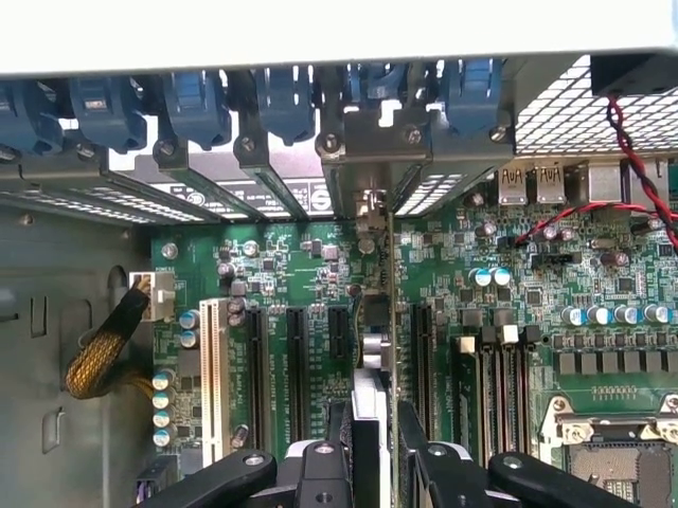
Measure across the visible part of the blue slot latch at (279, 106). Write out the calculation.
Real size ≈ 1.2 cm
Opposite edges: (258, 109), (312, 102)
Size in the image = √((312 - 258)² + (109 - 102)²) = 54 px
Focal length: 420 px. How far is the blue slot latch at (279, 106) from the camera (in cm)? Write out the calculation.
Depth = focal length × real size / size in the image = 420 × 1.2 / 54 = 9.3 cm
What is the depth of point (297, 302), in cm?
21.2
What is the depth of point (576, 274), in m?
0.208
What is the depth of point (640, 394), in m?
0.205
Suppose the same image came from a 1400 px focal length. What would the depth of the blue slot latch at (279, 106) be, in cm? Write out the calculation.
Depth = focal length × real size / size in the image = 1400 × 1.2 / 54 = 31.1 cm
